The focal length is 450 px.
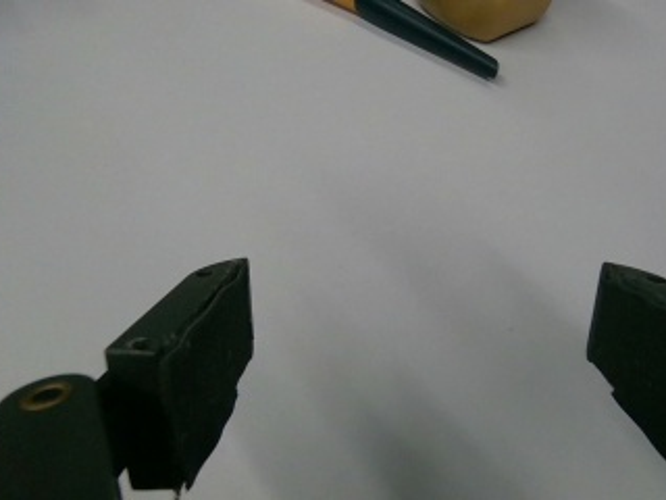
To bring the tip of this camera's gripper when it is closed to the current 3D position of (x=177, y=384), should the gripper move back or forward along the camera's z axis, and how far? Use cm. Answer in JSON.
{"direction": "back", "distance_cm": 4.3}

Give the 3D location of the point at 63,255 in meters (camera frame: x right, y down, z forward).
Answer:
(-0.106, 0.002, 0.189)

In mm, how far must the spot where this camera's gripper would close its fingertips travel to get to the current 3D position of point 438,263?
63

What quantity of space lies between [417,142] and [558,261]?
3.27 inches

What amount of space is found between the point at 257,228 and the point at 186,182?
0.044m

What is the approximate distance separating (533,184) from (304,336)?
116 mm

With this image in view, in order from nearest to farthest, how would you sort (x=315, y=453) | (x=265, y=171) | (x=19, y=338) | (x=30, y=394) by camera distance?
(x=30, y=394)
(x=315, y=453)
(x=19, y=338)
(x=265, y=171)

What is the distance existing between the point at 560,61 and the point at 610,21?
0.183 feet

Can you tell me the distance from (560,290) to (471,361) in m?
0.045

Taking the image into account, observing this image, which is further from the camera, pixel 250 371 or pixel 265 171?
pixel 265 171

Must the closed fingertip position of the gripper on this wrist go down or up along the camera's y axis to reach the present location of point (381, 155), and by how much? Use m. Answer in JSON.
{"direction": "up", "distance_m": 0.050}

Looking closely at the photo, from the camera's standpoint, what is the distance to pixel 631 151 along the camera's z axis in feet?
0.639

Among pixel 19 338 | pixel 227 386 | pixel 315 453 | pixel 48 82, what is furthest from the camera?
pixel 48 82

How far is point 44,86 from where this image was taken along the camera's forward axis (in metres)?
0.255

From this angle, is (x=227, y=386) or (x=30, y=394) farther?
(x=227, y=386)

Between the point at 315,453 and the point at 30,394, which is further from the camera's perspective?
the point at 315,453

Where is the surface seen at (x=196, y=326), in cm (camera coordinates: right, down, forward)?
(-2.1, 1.2, 7.4)

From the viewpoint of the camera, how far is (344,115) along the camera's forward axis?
22.2 centimetres

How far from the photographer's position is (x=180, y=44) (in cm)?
26.9

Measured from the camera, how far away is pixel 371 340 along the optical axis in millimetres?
155

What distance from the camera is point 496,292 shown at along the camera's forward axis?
0.161 meters

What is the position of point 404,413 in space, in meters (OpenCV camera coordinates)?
(0.023, 0.051, 0.140)

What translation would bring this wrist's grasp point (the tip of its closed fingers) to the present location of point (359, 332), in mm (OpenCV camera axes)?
(-10, 22, 46)

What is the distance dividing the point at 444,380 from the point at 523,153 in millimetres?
114

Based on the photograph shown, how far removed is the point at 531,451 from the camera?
5.15 inches

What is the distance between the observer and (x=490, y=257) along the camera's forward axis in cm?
17.0

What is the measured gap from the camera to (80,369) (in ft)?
0.525
